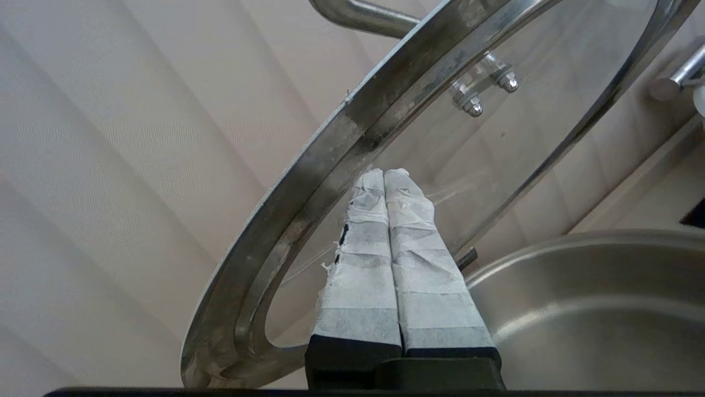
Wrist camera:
In this image, is the spot at pixel 674,79 over 300 mm away from the camera?
yes
What's the length of the vector from the pot at pixel 595,309 to the spot at pixel 657,327?
48 mm
I'd like the distance from the camera to the pot at pixel 595,309.
352 mm
Tell me: the spot at pixel 238,178 or the spot at pixel 558,286, which is nearer the camera?
the spot at pixel 238,178
Find out if the spot at pixel 220,27 is farther than 150 mm from the camera
yes
Tell me the distance from the viewpoint to the spot at pixel 551,301.
367 mm
Is the spot at pixel 47,238 at a shallower depth than the spot at pixel 657,327?
yes
